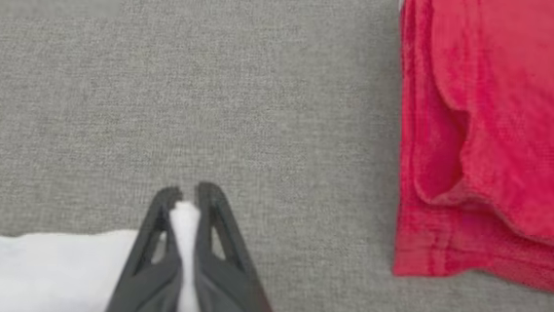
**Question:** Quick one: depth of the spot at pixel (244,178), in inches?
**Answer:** 7.6

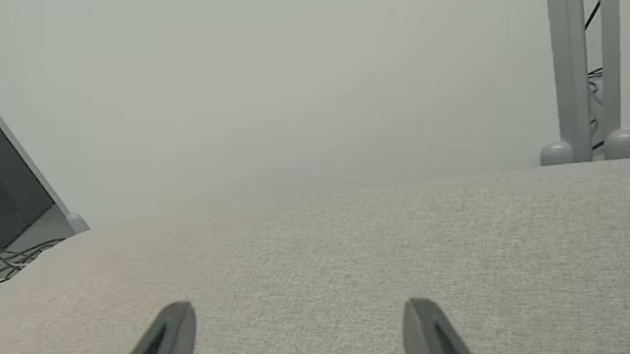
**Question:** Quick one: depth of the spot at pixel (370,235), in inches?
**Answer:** 15.7

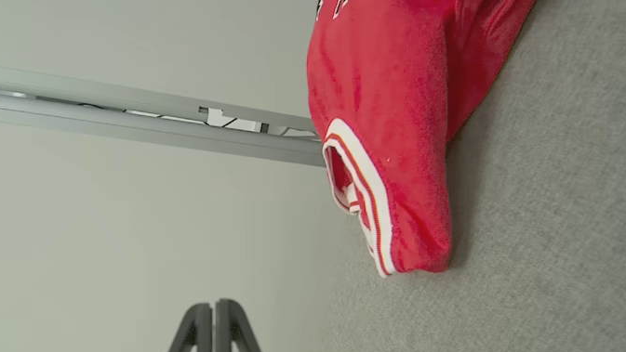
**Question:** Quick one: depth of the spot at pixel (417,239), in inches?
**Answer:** 9.4

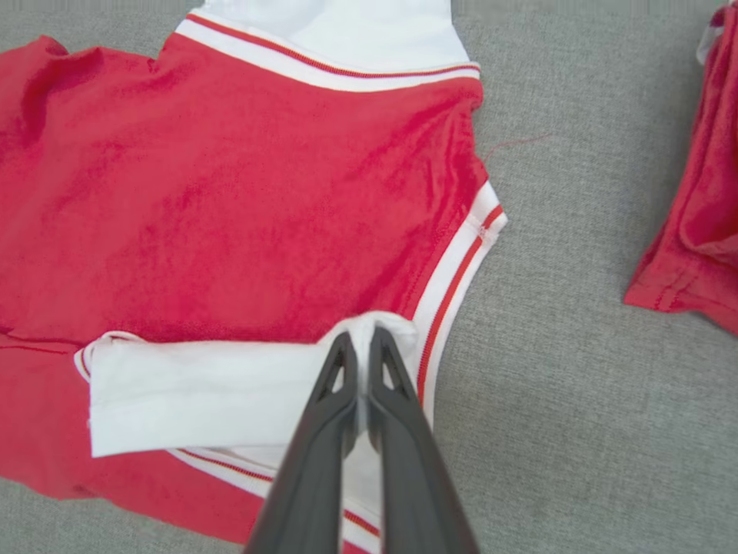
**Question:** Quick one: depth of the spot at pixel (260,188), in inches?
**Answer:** 7.0

